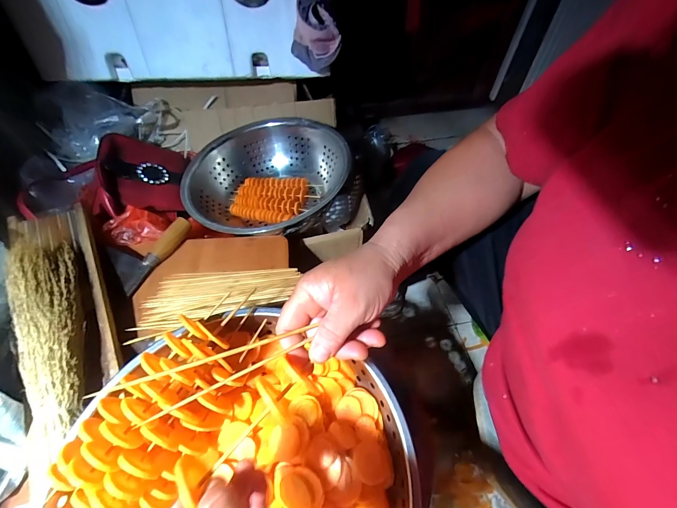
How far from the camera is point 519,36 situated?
1.240 m

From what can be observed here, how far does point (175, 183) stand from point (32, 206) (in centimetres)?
23.4

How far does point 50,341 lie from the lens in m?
0.345

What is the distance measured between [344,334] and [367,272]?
0.169 feet

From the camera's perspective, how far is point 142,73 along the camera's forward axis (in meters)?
0.604

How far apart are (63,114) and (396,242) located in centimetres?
76.3

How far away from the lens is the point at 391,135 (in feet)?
4.224

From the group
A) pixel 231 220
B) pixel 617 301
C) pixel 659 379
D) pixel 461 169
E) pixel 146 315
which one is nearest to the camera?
pixel 659 379

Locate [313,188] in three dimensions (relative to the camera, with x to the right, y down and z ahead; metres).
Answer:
(-0.062, -0.165, 0.745)

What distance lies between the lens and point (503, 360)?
1.033 feet

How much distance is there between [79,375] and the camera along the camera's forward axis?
34.9cm

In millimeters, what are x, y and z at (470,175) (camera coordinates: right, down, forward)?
(132, -78, 293)

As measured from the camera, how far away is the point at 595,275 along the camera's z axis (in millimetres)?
191

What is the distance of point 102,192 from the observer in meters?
0.541

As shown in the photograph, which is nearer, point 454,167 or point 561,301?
point 561,301

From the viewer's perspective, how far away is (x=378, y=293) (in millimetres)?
232

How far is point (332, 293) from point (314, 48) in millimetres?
549

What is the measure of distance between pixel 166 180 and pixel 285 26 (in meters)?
0.428

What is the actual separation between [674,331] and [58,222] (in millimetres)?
715

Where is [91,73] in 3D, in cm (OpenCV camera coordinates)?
(-50.1, -36.5, 59.6)

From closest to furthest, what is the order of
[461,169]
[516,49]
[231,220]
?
[461,169], [231,220], [516,49]

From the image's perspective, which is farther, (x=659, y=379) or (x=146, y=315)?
(x=146, y=315)
